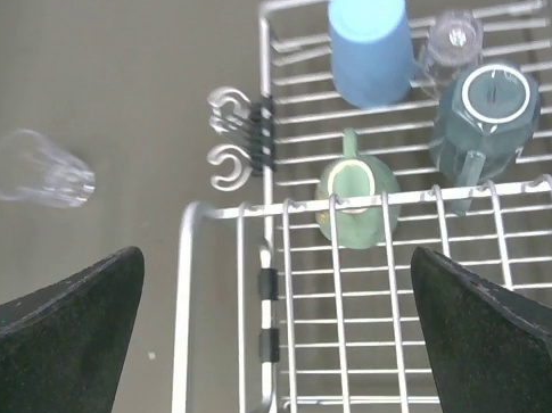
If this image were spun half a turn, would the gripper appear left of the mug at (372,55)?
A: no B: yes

A: no

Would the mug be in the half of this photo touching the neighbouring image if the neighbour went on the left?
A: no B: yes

A: no

